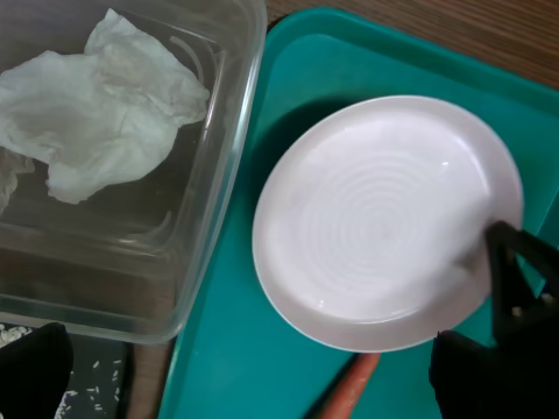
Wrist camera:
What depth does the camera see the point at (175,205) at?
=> ~27.8 centimetres
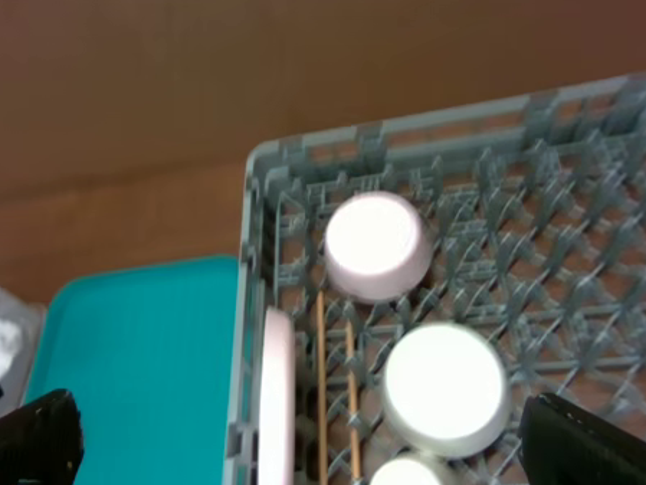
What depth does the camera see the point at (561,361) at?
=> ~45.4 centimetres
